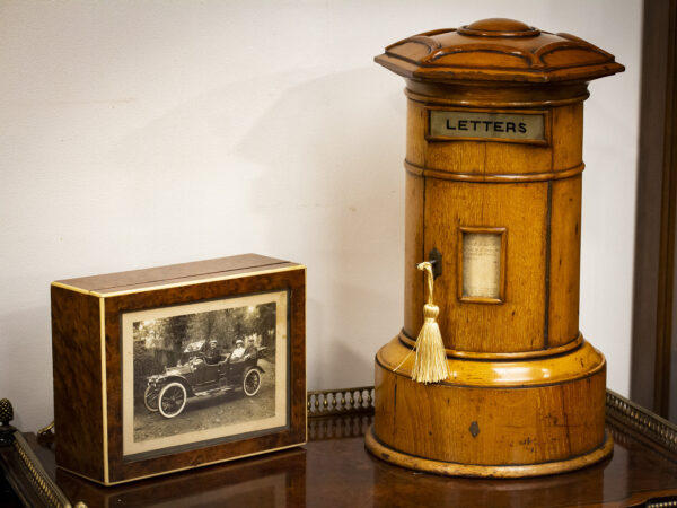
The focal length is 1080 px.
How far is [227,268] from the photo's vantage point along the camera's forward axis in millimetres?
1547

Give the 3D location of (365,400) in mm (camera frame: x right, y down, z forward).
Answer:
(44, 244, 1809)

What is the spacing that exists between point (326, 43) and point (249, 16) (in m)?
0.14

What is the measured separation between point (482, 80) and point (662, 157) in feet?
2.30

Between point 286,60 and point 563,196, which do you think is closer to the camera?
point 563,196

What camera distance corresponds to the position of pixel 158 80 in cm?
169

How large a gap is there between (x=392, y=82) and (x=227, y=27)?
0.30m

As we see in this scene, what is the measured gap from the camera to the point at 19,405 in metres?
1.70

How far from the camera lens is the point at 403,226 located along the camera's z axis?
1892mm

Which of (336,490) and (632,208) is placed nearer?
(336,490)

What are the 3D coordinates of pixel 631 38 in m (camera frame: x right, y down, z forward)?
(0.53, -0.39, 1.97)

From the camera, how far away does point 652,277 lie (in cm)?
202

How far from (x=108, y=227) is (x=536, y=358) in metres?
0.69

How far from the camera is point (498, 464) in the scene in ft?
4.87

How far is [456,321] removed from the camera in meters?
1.49

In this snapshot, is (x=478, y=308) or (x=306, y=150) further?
(x=306, y=150)

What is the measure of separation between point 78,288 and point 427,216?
1.57 feet

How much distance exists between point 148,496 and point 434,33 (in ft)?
2.47

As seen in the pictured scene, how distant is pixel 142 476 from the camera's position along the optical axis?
58.5 inches

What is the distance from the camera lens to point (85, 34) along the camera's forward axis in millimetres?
1632

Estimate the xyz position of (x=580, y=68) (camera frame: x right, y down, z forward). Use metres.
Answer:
(0.32, -0.24, 1.42)
